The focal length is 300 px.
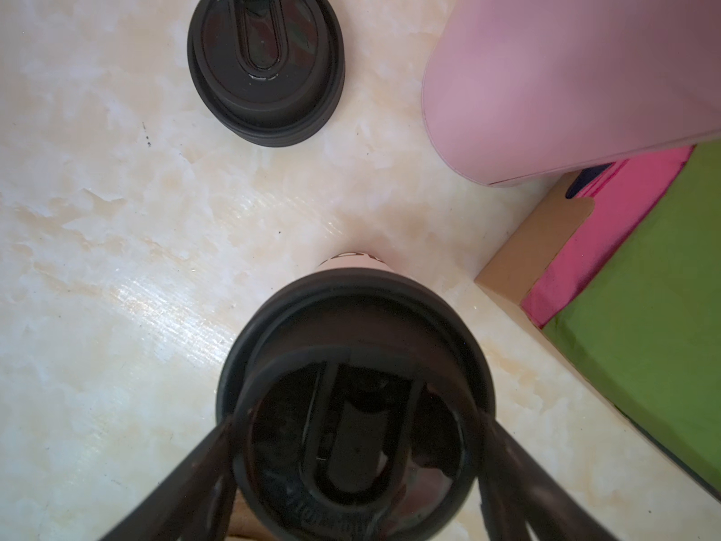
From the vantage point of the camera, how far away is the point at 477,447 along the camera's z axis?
0.082m

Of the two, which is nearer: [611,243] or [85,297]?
[611,243]

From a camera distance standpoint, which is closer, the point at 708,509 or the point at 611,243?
the point at 611,243

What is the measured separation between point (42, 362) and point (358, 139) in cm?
26.1

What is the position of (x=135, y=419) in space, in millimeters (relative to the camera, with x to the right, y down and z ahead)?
(-161, 99, 216)

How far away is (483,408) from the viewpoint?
0.094 m

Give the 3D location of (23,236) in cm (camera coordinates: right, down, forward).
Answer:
(-22.4, -2.1, 19.4)

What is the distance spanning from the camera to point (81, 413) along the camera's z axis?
213 mm

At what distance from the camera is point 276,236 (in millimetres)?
202

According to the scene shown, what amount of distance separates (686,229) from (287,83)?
22.8 centimetres

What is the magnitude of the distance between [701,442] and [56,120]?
43.3cm

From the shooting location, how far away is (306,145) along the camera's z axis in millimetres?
194

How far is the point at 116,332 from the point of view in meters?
0.206

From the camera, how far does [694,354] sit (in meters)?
0.178

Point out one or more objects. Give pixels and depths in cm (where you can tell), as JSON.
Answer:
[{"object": "black lid", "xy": [353, 336]}, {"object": "cardboard sheet", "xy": [531, 244], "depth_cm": 17.9}]

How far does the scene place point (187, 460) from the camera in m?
0.078

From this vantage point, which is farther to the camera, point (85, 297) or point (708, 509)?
point (708, 509)

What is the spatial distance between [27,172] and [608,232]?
0.355 metres
